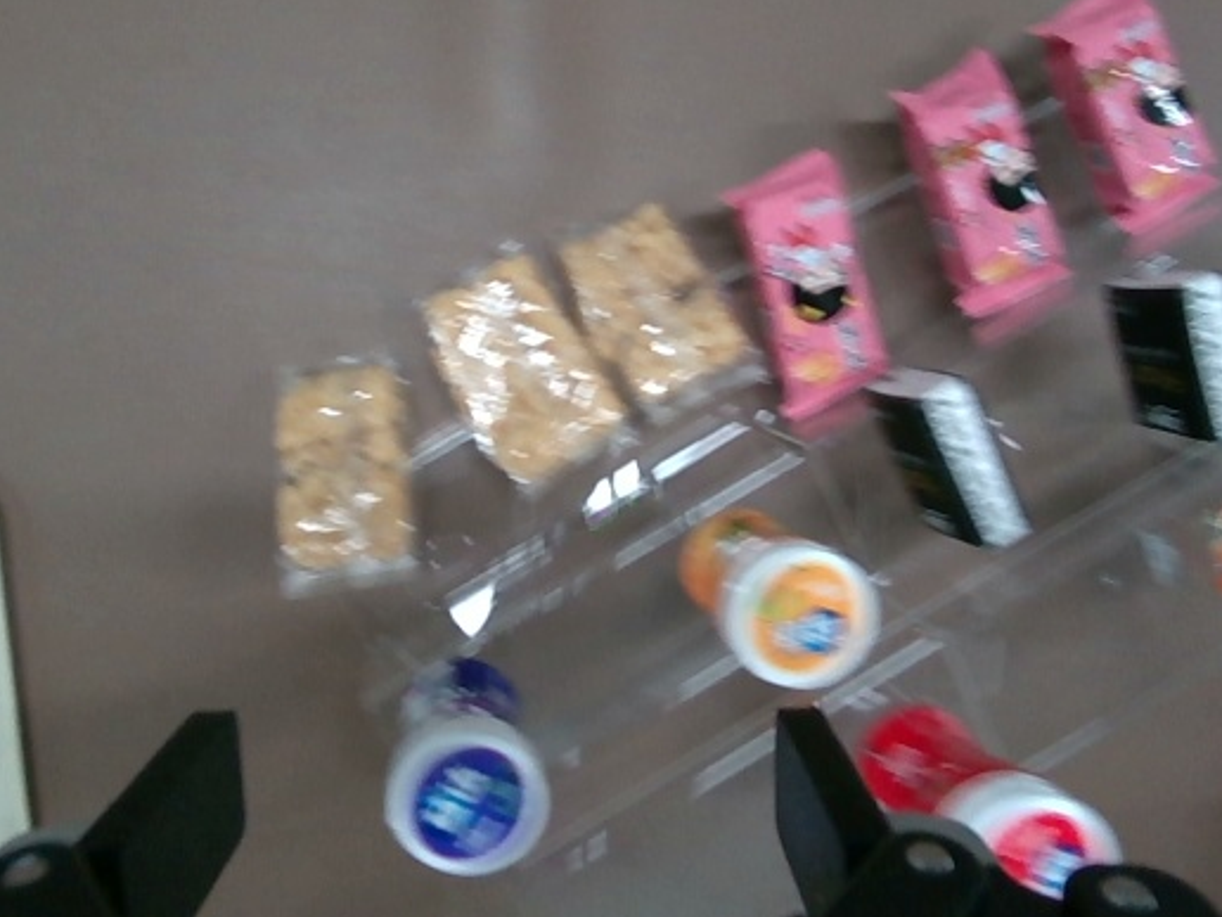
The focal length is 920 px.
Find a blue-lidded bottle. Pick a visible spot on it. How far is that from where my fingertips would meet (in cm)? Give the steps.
Where the fingertips would meet: at (516, 718), depth ≈ 15.5 cm
Blue-lidded bottle: at (472, 794), depth ≈ 33.3 cm
Ahead = object depth - fingertip depth = 33.3 - 15.5 = 17.8 cm
Right of the fingertips ≈ -2.7 cm
Down from the fingertips ≈ 9.0 cm
Distance = √(ahead² + right² + down²) = √(17.8² + (-2.7)² + 9.0²) = 20.1 cm
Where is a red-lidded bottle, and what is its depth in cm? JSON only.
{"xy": [1005, 818], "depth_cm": 29.6}
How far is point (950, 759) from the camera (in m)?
0.334
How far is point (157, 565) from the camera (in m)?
0.479
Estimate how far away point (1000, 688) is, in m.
0.548
